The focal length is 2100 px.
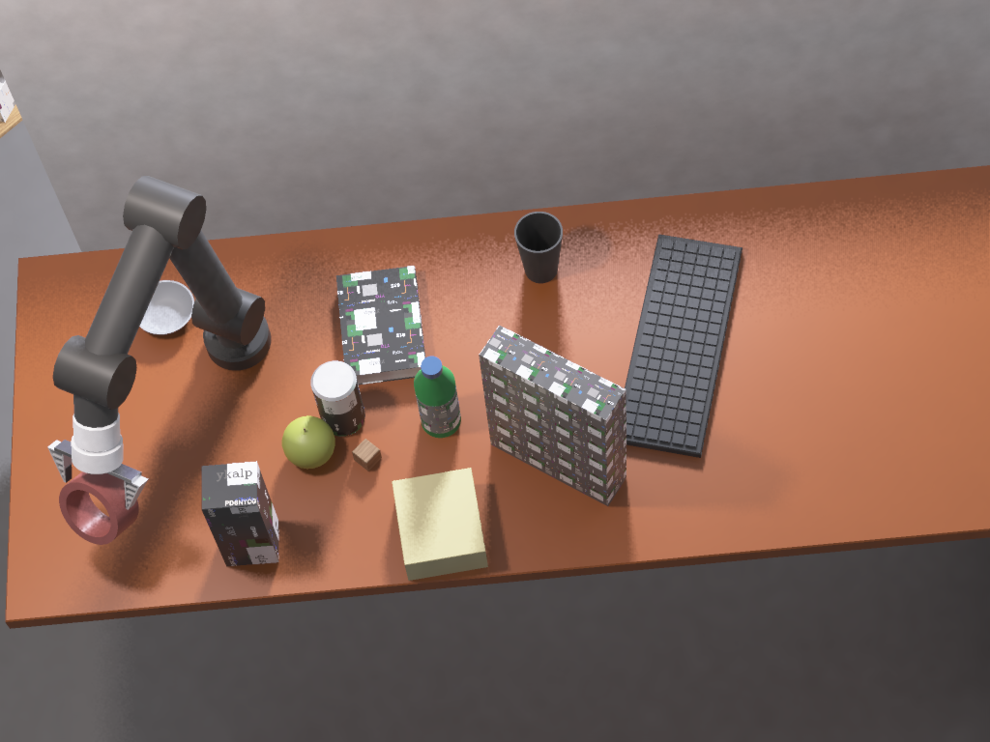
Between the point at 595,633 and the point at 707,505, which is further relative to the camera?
the point at 595,633

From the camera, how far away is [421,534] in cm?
295.6

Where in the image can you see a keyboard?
(680, 344)

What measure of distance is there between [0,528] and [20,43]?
119.1 centimetres

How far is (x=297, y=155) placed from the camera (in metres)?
3.596

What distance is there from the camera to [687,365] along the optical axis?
3107 millimetres

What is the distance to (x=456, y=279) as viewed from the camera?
321.6 centimetres

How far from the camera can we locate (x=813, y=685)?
3.860m

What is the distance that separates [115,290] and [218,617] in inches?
54.00

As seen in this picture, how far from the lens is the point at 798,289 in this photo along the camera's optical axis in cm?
317.3

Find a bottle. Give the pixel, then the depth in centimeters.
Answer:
(437, 398), 298.2 centimeters

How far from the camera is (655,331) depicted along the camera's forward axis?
123.51 inches

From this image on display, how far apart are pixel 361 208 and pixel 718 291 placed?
849 mm

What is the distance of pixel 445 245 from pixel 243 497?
23.81 inches

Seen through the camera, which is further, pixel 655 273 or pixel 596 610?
pixel 596 610

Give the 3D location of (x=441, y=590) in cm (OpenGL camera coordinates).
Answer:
(-10.2, -41.9, -399.0)

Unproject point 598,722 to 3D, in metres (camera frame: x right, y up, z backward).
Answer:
(0.191, -0.645, -3.850)

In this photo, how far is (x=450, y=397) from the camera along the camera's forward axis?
2.996 metres

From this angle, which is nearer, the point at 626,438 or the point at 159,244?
the point at 159,244
